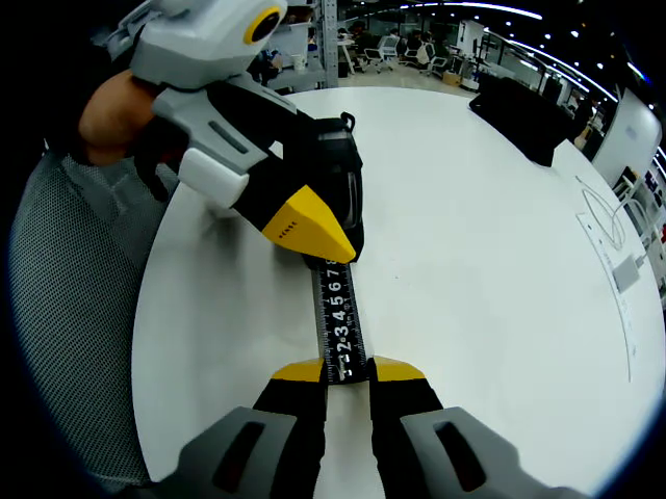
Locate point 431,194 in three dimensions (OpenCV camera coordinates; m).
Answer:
(0.089, -0.060, 0.200)

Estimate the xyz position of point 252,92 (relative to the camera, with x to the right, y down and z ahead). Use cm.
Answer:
(-6.5, -12.0, 12.0)

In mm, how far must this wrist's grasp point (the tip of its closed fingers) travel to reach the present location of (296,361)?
33

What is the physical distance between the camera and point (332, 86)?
0.73 meters

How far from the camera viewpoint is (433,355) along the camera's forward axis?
12.4 centimetres

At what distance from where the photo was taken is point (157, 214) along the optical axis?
21.2 cm

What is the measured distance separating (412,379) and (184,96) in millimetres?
190

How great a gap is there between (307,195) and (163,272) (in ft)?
0.56

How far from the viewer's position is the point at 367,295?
0.486ft

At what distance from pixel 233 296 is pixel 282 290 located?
1.55 inches

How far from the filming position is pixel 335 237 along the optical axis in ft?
0.37

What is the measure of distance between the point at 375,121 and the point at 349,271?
0.867 feet

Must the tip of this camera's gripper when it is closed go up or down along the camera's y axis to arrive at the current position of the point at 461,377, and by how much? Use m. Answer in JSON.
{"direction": "down", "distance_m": 0.019}

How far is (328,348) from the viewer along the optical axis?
11.6 cm

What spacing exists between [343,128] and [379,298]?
0.11 meters

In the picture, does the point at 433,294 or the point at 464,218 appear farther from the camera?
the point at 464,218

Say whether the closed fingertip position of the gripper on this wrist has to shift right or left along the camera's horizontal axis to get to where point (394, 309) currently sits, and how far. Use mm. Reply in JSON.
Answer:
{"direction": "right", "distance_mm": 32}

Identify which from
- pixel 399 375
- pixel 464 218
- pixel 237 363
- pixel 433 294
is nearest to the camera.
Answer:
pixel 399 375

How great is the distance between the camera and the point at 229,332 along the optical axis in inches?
5.31

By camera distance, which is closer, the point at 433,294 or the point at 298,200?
the point at 298,200

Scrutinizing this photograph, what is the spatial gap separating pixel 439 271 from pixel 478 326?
2.04 inches

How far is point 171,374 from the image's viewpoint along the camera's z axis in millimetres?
114

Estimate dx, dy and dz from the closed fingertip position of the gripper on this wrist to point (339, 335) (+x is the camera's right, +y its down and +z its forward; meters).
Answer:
(-0.005, -0.016, -0.005)

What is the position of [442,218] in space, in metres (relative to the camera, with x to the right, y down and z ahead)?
(0.091, -0.033, 0.183)

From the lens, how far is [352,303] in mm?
134

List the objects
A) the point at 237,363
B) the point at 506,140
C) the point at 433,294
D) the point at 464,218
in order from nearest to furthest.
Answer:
the point at 237,363 < the point at 433,294 < the point at 464,218 < the point at 506,140
